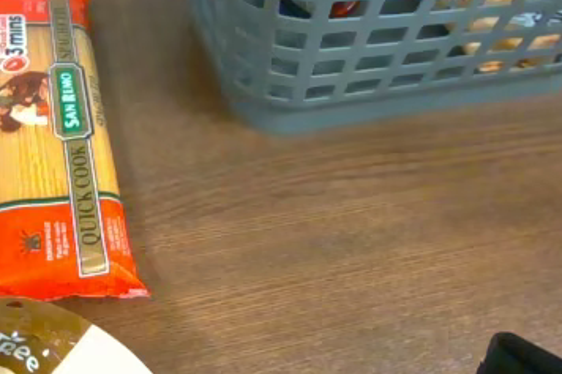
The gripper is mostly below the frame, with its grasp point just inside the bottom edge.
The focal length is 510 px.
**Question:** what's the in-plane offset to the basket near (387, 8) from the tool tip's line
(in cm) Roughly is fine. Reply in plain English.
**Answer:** Approximately 10 cm to the right and 3 cm up.

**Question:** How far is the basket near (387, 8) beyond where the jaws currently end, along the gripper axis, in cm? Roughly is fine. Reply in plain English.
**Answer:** Looks like 26 cm.

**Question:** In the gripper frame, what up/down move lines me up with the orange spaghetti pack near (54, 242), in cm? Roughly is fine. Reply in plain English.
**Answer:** The gripper's vertical error to the orange spaghetti pack near (54, 242), expressed in its own frame, is 8 cm down.

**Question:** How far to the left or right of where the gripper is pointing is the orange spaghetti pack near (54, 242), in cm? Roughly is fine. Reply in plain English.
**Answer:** 9 cm to the left to line up with the orange spaghetti pack near (54, 242).

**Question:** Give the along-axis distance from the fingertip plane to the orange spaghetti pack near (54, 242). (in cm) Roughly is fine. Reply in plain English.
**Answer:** Approx. 17 cm.

